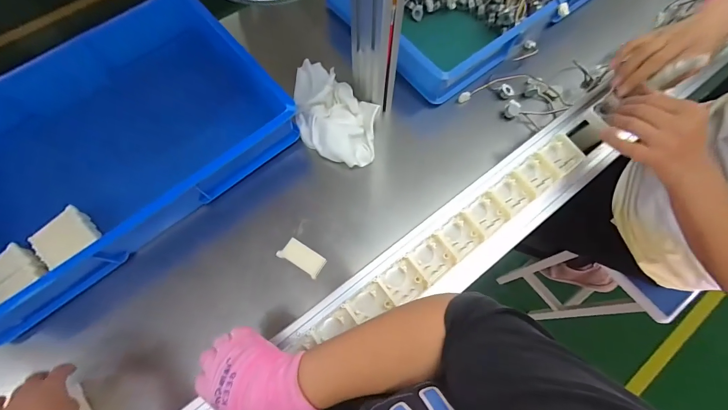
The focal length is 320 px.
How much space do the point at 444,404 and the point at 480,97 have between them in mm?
620

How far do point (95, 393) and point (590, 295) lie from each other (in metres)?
1.306

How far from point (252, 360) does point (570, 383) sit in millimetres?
279

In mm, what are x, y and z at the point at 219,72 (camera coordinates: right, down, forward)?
(-444, -407, 990)

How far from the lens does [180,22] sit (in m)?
0.812

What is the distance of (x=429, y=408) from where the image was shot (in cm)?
24.6

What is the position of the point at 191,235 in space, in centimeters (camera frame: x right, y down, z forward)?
(-32.2, 5.7, 60.1)

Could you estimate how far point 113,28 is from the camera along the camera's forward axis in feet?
2.300

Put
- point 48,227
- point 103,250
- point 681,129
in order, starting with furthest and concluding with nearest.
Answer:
point 48,227 → point 103,250 → point 681,129

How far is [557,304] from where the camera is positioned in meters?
1.085

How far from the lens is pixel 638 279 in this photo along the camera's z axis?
74.0cm

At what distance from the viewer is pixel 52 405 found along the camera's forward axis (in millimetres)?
364

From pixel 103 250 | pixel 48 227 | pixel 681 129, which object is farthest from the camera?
pixel 48 227

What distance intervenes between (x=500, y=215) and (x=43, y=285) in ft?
2.190

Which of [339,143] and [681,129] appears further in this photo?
[339,143]

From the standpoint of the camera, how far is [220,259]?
601 millimetres

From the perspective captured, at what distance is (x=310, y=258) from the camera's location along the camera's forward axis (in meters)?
0.551

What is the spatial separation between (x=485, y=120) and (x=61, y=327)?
0.898 meters

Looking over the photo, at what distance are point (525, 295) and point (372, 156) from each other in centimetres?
106.7

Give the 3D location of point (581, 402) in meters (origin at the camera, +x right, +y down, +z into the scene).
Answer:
(0.117, 0.105, 0.173)

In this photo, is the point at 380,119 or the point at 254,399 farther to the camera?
the point at 380,119

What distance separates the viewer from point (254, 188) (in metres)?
0.611

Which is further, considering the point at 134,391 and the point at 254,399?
the point at 134,391
